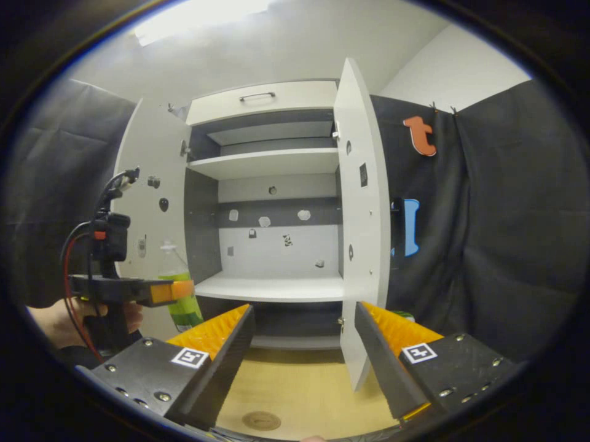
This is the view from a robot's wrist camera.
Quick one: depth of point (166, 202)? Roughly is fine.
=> 43 centimetres
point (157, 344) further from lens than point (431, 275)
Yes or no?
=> no
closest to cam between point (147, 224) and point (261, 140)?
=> point (147, 224)
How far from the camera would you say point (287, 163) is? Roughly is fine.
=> 61 centimetres
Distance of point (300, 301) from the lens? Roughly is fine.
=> 53 centimetres
